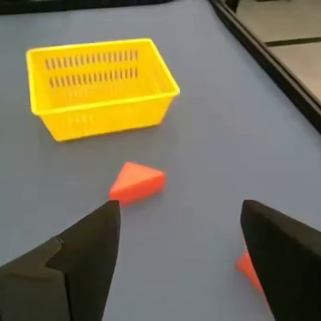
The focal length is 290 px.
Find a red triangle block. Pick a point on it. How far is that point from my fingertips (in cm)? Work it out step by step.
Where the fingertips would meet: pixel (180, 211), depth ≈ 10.9 cm
Red triangle block: pixel (135, 181), depth ≈ 26.6 cm
Forward = object depth − fingertip depth = 26.6 − 10.9 = 15.7 cm
Right of the fingertips ≈ -2.5 cm
Down from the fingertips ≈ -0.1 cm
Distance = √(forward² + right² + down²) = √(15.7² + (-2.5)² + (-0.1)²) = 15.9 cm
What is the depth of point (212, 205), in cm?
29.3
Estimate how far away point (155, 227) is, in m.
0.272
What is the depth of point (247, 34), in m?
0.483
